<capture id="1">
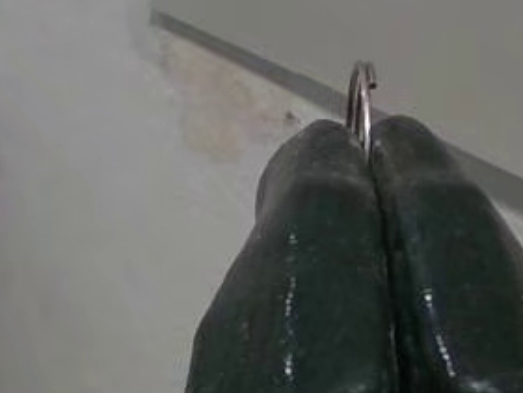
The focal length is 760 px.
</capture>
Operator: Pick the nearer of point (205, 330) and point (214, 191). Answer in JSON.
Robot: {"answer": "point (205, 330)"}
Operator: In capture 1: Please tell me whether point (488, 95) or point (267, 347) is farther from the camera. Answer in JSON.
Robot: {"answer": "point (488, 95)"}
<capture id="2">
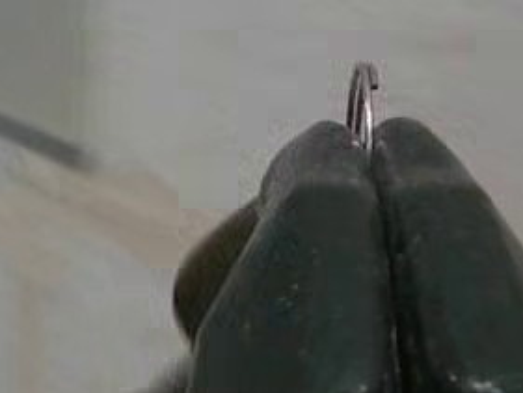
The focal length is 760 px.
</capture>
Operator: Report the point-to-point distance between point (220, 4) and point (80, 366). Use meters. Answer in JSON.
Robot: {"answer_m": 0.178}
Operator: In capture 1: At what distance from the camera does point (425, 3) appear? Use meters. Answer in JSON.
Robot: {"answer_m": 0.208}
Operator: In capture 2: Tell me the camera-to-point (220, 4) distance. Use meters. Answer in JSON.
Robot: {"answer_m": 0.232}
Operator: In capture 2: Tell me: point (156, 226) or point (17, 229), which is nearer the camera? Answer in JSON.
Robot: {"answer": "point (156, 226)"}
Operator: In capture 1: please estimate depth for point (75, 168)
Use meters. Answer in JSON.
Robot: {"answer_m": 0.430}
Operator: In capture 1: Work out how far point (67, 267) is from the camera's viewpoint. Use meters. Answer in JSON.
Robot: {"answer_m": 0.477}
